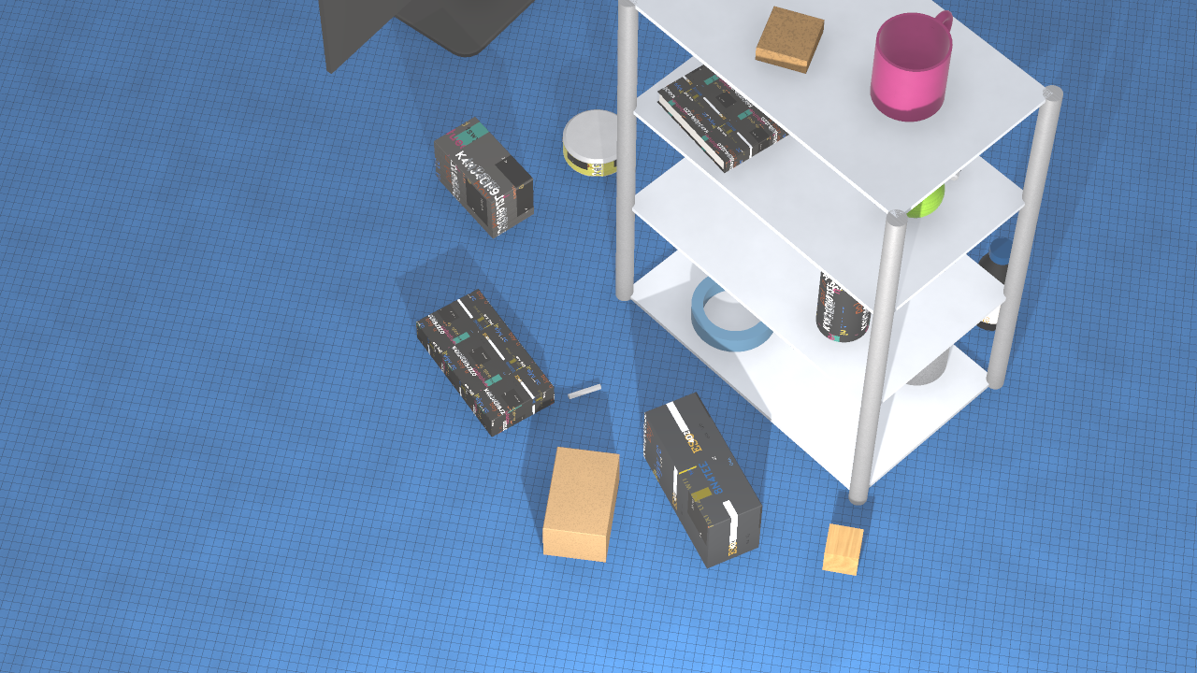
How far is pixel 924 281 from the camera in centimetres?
319.7

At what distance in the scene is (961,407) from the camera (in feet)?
11.607

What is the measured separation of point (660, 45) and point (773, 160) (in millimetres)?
602

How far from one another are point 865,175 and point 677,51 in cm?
83.7

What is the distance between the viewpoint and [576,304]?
11.898ft

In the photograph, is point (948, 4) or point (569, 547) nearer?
point (569, 547)

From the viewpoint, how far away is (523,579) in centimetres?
341.5

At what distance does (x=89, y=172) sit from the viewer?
147.12 inches

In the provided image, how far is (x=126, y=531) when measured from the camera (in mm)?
3451

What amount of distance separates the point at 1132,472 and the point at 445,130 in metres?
0.956

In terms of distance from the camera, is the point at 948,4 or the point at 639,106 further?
the point at 948,4

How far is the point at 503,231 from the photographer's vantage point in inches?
144.98

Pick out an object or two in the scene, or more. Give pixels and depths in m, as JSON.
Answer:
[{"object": "can", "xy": [592, 143], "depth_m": 3.718}]

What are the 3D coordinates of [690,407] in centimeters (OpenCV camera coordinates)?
(10.5, 8.1, 343.2)

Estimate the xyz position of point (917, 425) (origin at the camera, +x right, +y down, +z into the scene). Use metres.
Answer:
(0.374, 0.105, 3.523)

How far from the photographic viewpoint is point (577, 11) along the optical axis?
3881 mm

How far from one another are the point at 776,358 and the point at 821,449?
0.445 feet
